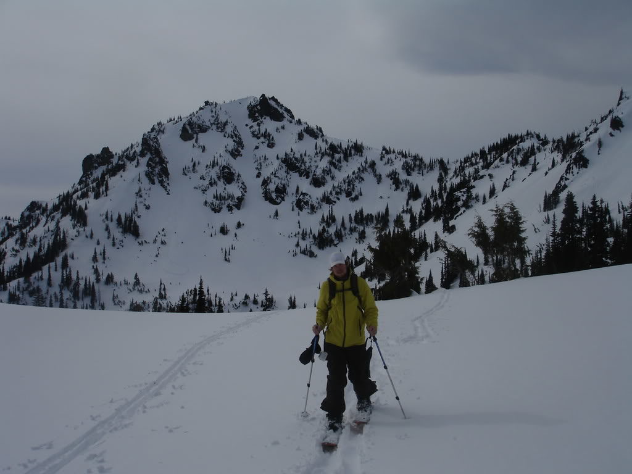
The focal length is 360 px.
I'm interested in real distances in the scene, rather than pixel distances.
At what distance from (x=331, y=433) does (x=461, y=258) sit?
56.6 metres

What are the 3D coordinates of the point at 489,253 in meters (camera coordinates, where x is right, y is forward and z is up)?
(26.48, 55.00, -2.49)

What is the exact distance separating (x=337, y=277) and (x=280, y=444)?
8.63ft

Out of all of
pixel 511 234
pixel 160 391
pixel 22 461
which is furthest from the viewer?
pixel 511 234

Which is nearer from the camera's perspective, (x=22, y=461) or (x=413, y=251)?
(x=22, y=461)

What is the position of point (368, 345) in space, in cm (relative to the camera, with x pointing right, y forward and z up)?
(181, 1240, -372)

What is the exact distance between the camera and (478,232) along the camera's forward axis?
52.8 m

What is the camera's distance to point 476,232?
5281 centimetres

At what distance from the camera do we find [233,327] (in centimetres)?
1808

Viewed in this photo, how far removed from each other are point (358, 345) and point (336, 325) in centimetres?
49

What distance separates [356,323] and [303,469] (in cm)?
217

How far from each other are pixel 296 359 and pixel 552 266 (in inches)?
2327

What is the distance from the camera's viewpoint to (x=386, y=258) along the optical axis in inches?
1532

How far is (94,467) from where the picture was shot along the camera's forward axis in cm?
500

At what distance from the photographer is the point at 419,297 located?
26.7 metres

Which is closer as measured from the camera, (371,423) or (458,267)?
(371,423)

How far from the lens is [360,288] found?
5.98 metres

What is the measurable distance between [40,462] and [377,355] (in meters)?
7.52

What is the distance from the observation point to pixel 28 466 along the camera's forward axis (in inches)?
199

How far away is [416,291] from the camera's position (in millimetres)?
43062

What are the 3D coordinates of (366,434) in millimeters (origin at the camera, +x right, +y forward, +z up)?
(752, 5328, -2920)

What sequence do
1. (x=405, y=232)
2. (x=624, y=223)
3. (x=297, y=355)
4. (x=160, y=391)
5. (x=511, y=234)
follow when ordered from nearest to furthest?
(x=160, y=391)
(x=297, y=355)
(x=405, y=232)
(x=511, y=234)
(x=624, y=223)
